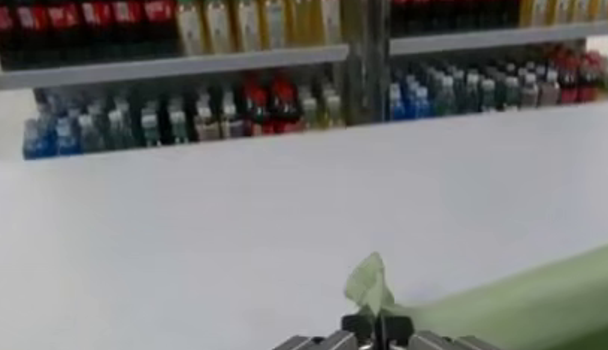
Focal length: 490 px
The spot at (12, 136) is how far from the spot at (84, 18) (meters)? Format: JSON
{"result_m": 0.64}
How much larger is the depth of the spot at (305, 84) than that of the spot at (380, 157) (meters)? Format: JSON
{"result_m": 1.05}
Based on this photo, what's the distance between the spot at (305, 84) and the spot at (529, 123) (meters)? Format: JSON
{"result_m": 1.05}
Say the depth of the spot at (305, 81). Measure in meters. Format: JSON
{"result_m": 1.57}
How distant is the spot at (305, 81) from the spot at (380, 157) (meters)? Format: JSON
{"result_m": 1.10}
